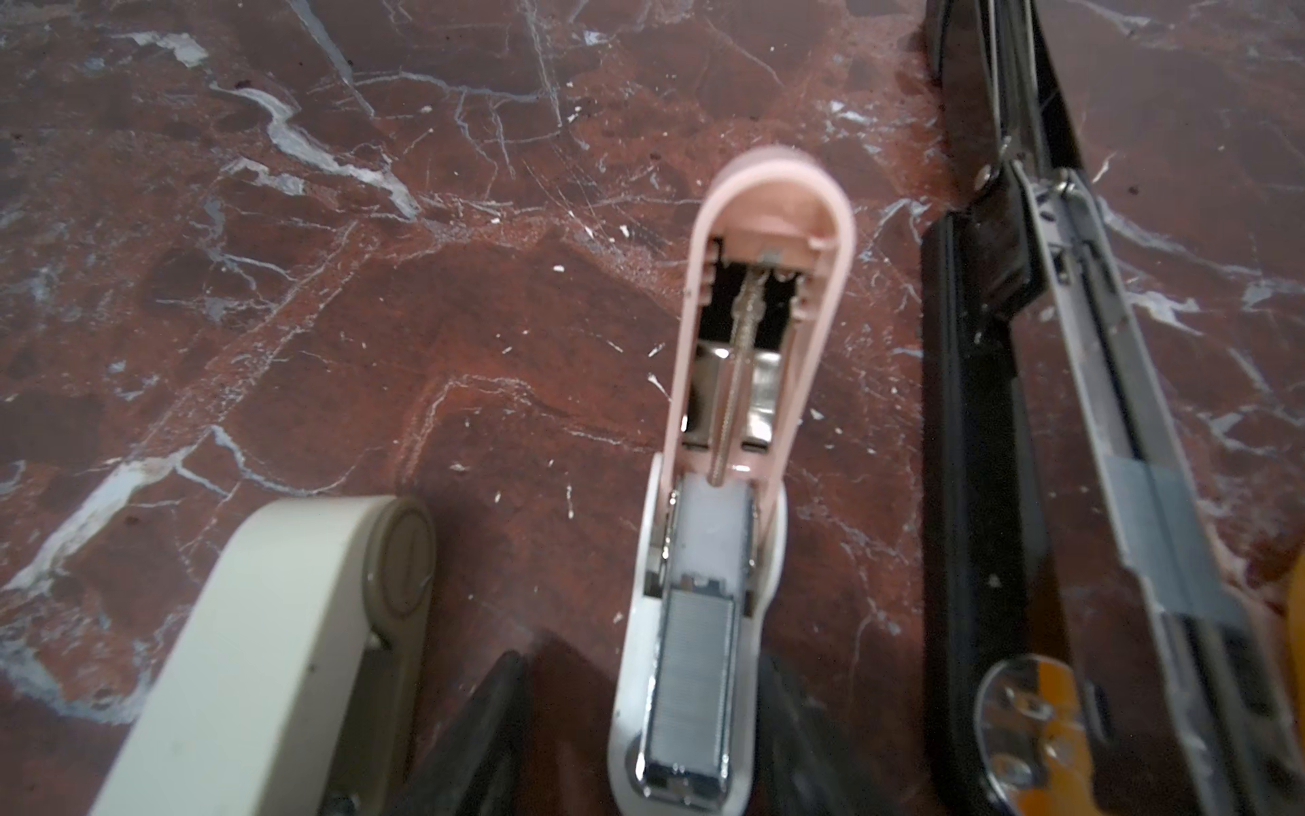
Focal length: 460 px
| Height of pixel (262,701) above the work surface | 3.4cm |
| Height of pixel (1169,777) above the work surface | 3.6cm |
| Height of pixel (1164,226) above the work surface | 0.0cm |
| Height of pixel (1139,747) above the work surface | 3.3cm |
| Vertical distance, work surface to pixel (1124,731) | 3.1cm |
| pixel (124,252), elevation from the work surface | 0.0cm |
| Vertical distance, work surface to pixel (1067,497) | 2.7cm |
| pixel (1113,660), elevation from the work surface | 3.1cm |
